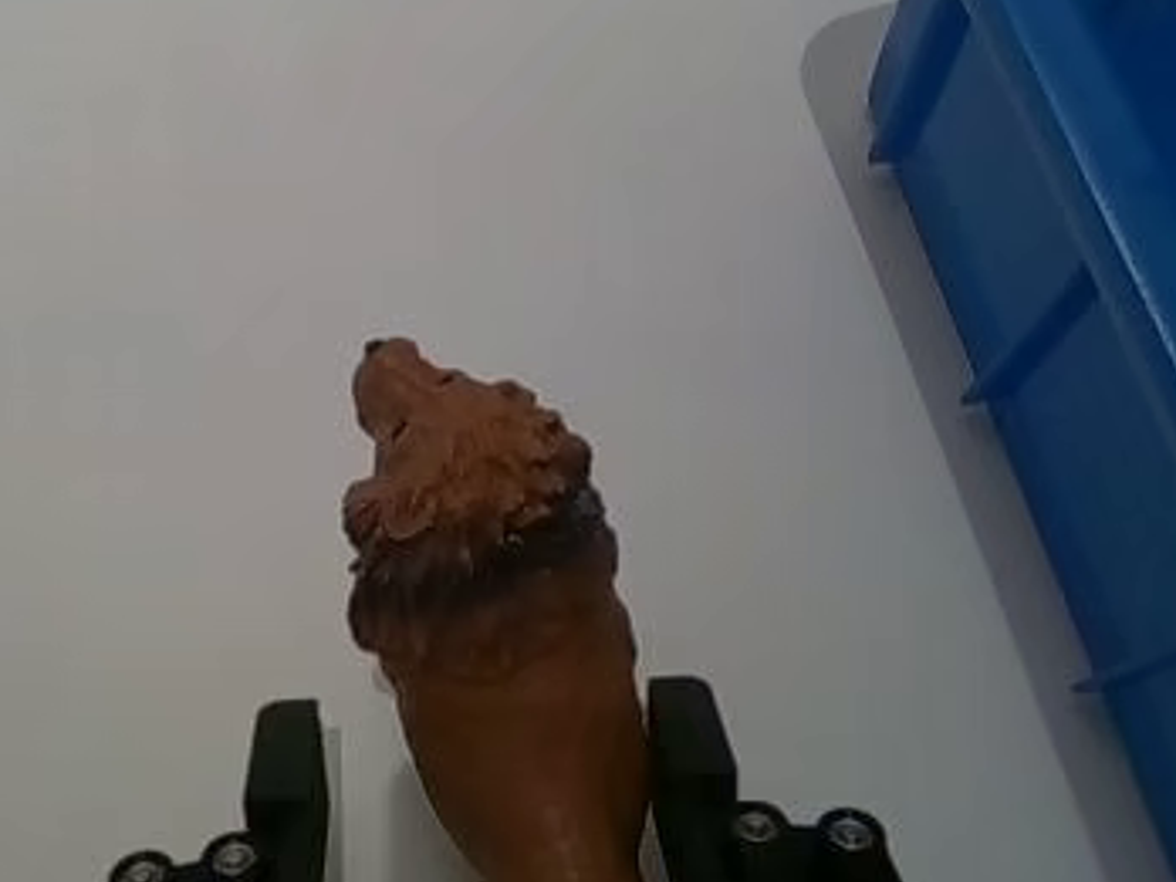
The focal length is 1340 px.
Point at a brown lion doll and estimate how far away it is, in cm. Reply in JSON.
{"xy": [488, 609], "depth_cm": 15.0}
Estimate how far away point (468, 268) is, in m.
0.24
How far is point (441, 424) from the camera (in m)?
0.15
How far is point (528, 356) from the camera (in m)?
0.23
